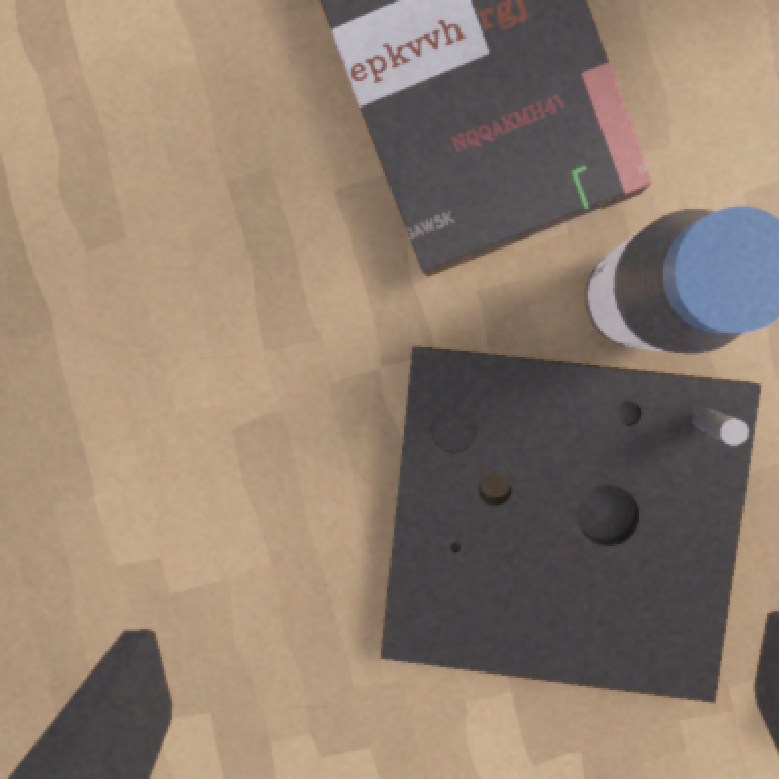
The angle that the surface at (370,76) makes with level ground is 0°.
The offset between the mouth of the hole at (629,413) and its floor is 0.5 centimetres.
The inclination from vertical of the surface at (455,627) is 90°.
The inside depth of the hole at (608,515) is 1.0 centimetres.
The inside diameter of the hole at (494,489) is 1.4 centimetres.
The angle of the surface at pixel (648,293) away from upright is 17°.
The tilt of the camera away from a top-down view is 10°.
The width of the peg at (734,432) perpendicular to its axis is 0.9 centimetres.
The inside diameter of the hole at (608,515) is 2.6 centimetres.
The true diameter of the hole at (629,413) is 1.0 centimetres.
